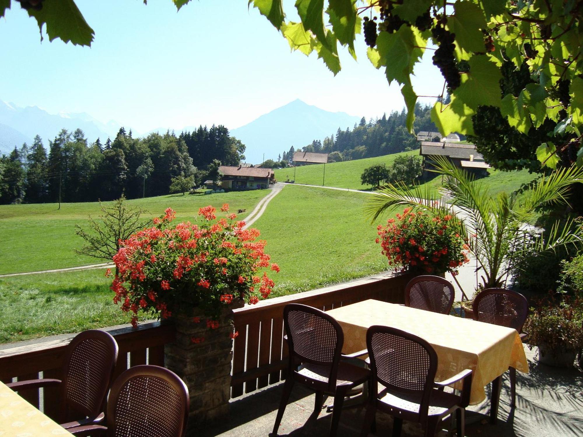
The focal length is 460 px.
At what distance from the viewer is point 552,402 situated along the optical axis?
472 centimetres

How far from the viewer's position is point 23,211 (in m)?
61.1

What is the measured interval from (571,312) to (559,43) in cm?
473

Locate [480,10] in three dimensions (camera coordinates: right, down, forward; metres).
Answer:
(0.51, -0.56, 1.23)

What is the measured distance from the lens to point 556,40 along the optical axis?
2.15 m

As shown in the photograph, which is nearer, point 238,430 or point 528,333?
point 238,430

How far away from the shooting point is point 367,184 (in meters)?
71.4

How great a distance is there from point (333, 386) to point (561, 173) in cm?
522

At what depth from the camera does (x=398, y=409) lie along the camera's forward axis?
3.31 m

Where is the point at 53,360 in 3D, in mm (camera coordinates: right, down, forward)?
(-1666, 996, 3219)

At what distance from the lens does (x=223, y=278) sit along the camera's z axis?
3883mm

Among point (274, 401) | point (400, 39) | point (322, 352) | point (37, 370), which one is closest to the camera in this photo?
point (400, 39)

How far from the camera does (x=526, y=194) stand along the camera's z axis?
23.8 ft

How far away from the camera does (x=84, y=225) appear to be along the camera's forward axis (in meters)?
46.8

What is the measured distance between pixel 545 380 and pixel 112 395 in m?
4.96

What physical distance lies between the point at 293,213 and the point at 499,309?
43.2 m

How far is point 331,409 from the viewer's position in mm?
4316

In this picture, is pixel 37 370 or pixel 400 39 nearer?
pixel 400 39

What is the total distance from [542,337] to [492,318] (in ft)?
3.16

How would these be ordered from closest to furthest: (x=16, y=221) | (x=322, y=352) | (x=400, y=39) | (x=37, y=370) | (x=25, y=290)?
(x=400, y=39)
(x=37, y=370)
(x=322, y=352)
(x=25, y=290)
(x=16, y=221)

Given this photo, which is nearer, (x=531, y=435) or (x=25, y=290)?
(x=531, y=435)

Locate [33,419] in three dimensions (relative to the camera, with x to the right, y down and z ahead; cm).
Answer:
(-122, 95, 218)

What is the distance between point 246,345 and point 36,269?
30078 millimetres
